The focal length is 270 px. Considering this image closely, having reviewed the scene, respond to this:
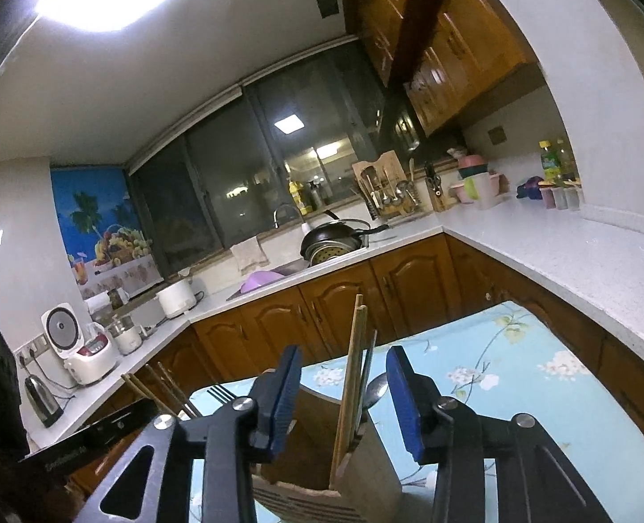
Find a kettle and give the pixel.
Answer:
[41, 398]

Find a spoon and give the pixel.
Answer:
(376, 394)

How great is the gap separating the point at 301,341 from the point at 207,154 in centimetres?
161.7

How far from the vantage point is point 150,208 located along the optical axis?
6.874 feet

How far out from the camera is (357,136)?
1.740 metres

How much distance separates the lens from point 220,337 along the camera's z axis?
4.638ft

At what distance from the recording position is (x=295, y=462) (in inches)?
7.28

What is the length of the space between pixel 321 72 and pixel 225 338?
1.908m

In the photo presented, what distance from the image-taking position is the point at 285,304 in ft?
4.269

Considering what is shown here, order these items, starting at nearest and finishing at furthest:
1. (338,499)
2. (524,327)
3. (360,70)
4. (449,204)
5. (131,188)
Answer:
(338,499), (524,327), (449,204), (360,70), (131,188)

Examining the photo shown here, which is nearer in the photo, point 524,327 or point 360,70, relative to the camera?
point 524,327

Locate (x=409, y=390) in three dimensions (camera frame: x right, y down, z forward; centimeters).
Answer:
(2.8, 4.1, 7.8)

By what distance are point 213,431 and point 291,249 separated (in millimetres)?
1755

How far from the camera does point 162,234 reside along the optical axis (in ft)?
6.975

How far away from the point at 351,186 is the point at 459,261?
3.187ft

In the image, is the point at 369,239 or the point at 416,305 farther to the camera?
the point at 369,239

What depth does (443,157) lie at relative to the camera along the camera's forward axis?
1.640 meters

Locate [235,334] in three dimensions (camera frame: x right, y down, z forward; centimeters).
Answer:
(-47.0, 38.3, 139.0)

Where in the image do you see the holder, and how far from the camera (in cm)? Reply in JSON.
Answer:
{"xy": [339, 479], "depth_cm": 13.1}

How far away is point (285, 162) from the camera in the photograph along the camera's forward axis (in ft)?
6.105
